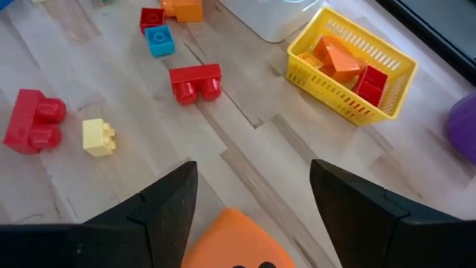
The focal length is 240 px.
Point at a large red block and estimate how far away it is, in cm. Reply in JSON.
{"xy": [33, 131], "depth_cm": 24.8}
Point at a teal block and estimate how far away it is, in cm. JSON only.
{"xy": [159, 37], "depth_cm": 32.7}
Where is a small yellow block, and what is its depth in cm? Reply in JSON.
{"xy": [98, 131], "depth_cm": 25.4}
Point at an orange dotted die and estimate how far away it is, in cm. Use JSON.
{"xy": [235, 246], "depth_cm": 18.5}
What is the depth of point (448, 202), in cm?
31.2
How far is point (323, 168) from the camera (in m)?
0.094
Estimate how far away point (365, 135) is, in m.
0.334
